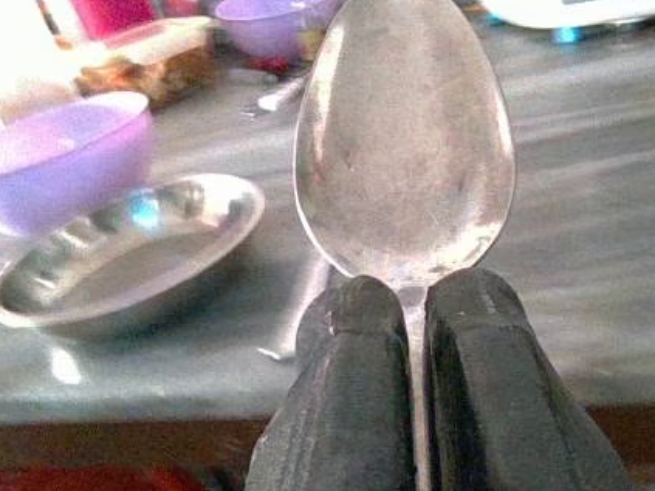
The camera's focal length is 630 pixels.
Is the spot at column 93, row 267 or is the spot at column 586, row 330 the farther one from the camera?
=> The spot at column 93, row 267
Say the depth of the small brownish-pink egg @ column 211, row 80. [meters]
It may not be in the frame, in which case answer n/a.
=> n/a
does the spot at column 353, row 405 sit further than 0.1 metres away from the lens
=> Nope
